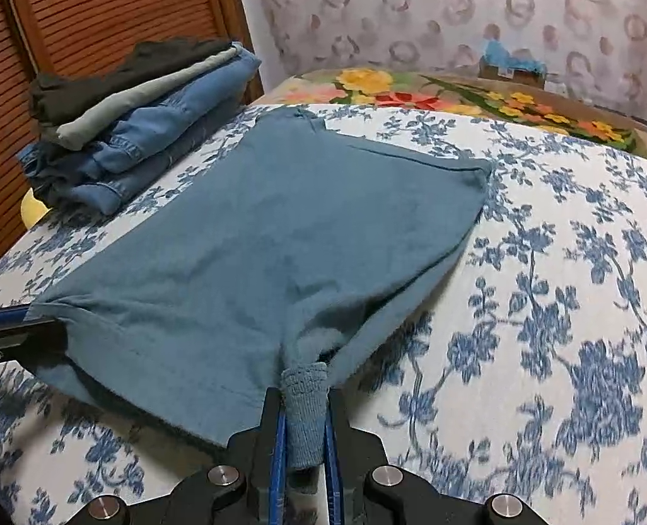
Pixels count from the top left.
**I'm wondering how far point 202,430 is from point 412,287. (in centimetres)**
I get 13.2 centimetres.

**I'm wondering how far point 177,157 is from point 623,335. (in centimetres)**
I get 41.0 centimetres.

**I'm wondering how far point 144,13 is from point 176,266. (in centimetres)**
I get 104.6 centimetres.

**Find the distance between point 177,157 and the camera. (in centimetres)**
It's about 37.9 centimetres away.

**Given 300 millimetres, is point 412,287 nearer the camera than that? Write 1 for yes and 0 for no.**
1

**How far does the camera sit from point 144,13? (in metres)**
0.865 metres from the camera.

